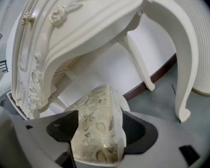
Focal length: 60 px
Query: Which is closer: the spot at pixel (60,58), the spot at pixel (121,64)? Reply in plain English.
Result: Weighing the spot at pixel (60,58) against the spot at pixel (121,64) for camera distance, the nearer is the spot at pixel (60,58).
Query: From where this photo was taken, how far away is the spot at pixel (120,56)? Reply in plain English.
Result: The range from the camera to the spot at pixel (120,56) is 18.0 inches.
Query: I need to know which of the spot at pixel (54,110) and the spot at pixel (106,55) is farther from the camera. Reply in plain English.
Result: Of the pair the spot at pixel (54,110) and the spot at pixel (106,55), the one farther out is the spot at pixel (54,110).
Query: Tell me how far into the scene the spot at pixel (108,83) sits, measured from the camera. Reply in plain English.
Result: The spot at pixel (108,83) sits 21.6 inches from the camera.
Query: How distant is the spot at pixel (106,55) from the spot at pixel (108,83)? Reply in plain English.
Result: The segment joining the spot at pixel (108,83) and the spot at pixel (106,55) has a length of 9.6 inches.
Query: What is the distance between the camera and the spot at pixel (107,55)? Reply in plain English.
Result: Relative to the camera, the spot at pixel (107,55) sits at a depth of 17.7 inches.
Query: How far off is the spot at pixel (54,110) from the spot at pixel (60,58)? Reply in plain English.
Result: The distance of the spot at pixel (60,58) from the spot at pixel (54,110) is about 36.4 inches.
